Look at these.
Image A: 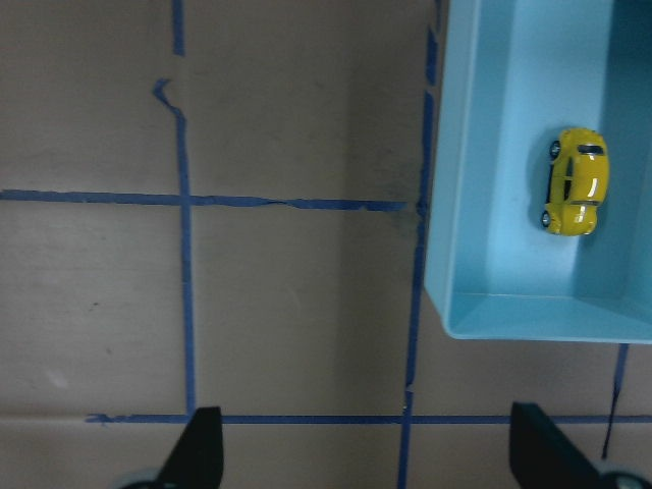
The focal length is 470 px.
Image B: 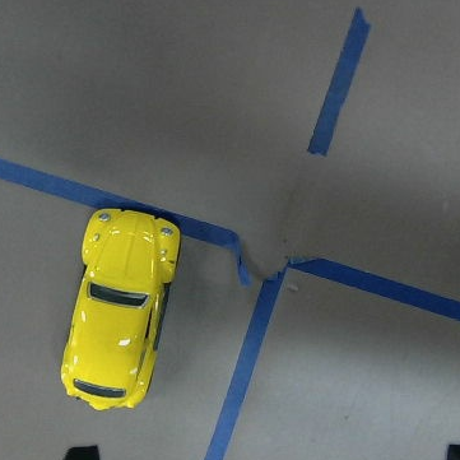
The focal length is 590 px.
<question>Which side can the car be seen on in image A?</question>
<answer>right</answer>
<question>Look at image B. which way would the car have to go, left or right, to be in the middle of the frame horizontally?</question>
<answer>right</answer>
